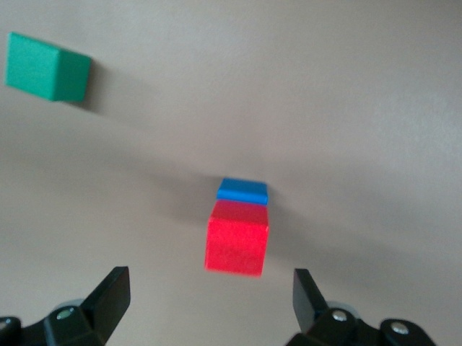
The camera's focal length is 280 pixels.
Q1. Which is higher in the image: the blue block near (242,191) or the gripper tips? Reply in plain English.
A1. The blue block near (242,191) is higher in the image.

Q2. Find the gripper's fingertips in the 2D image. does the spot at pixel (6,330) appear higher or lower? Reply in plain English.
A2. The spot at pixel (6,330) is lower in the 2D image.

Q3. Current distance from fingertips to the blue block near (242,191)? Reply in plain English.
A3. The blue block near (242,191) sits 0.127 meters from the gripper's fingertips.

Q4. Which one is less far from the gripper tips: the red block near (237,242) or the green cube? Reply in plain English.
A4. If you compare the red block near (237,242) and the green cube, the one nearest the gripper jaws is the red block.

